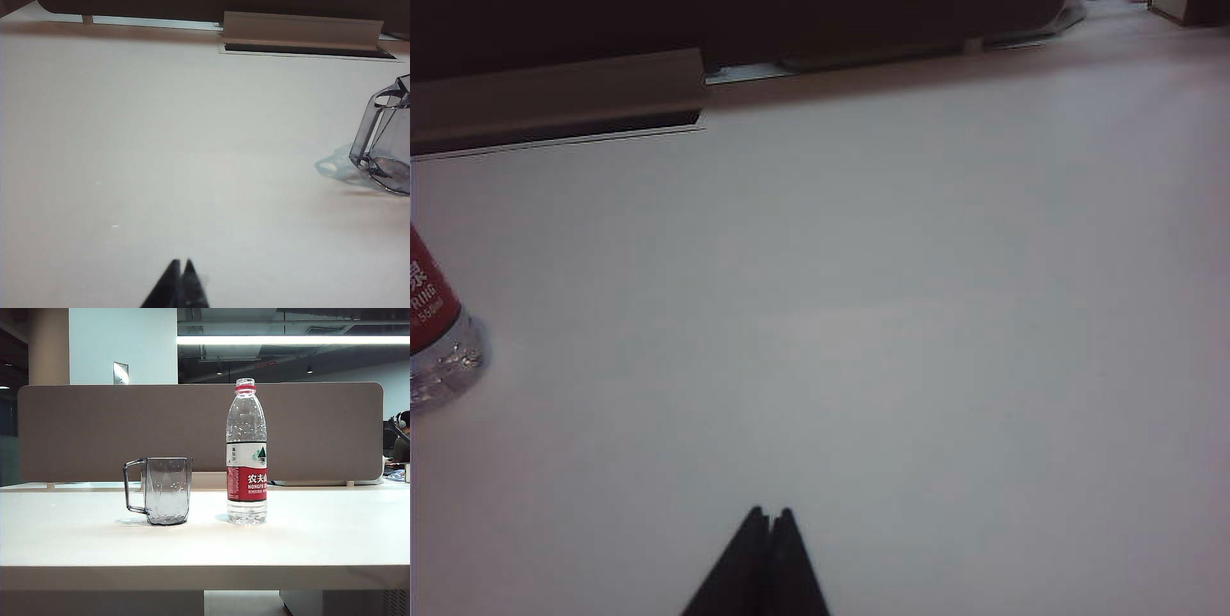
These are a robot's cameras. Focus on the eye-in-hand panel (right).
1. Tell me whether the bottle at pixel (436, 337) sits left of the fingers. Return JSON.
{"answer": true}
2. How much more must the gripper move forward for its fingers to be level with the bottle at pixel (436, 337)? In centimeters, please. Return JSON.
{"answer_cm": 19.0}
